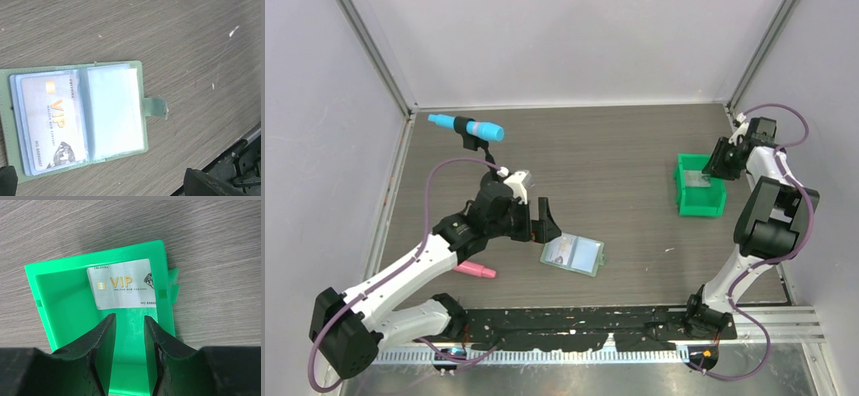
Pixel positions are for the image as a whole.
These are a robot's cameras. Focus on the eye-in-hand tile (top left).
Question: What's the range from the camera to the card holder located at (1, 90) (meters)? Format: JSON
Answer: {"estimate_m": 0.256}

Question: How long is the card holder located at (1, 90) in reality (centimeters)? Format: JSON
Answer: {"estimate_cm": 17.4}

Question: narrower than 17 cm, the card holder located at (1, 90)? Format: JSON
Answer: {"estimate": true}

